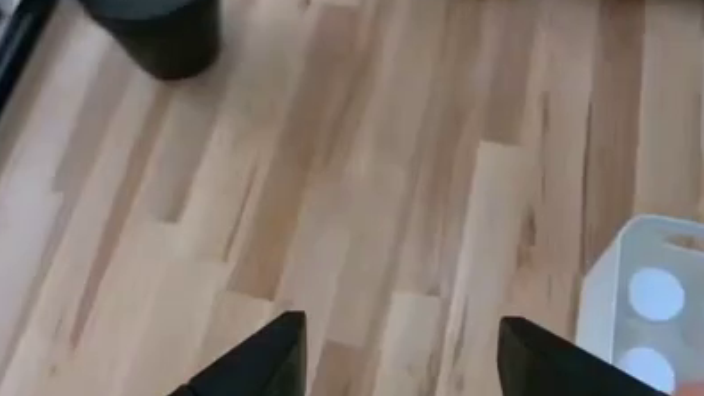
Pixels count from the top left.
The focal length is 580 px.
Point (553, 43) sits 53.5 cm from the camera.
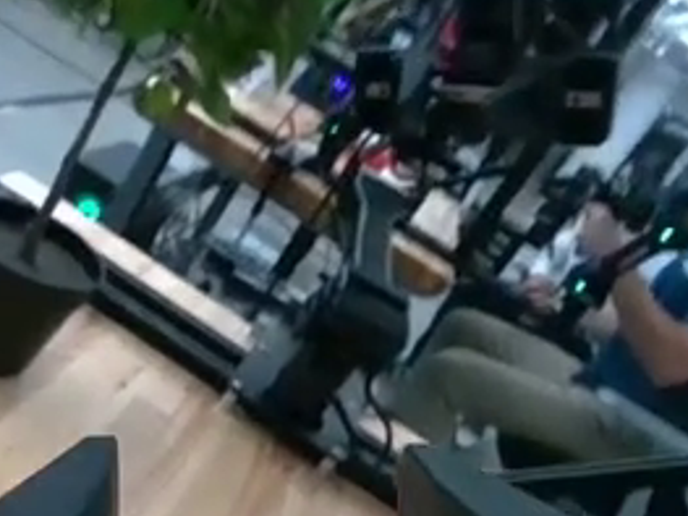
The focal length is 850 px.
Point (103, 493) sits 8.8 cm from the camera.
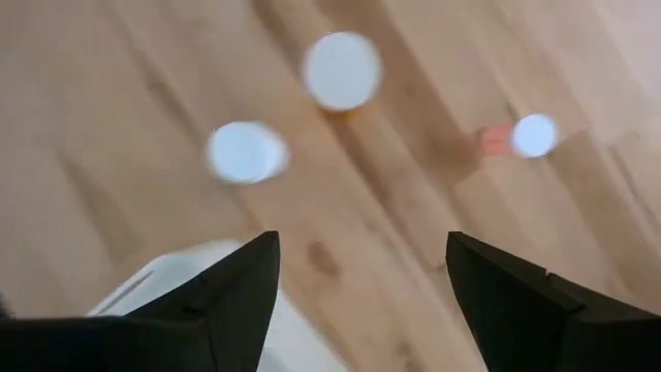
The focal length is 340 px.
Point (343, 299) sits 28.0 cm from the camera.
